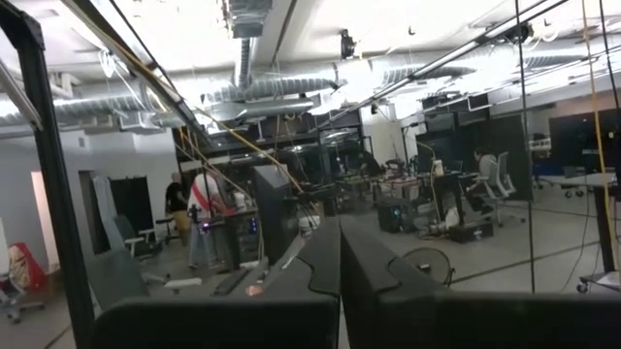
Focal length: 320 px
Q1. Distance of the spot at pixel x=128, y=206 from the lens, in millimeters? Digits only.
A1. 5183

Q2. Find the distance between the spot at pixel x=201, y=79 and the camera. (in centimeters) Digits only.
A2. 458.3

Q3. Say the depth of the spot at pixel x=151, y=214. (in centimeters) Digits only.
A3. 524.0

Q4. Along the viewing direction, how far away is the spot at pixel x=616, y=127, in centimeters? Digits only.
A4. 222.4

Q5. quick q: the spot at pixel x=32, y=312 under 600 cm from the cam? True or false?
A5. true

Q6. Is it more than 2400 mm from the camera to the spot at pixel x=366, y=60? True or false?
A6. true

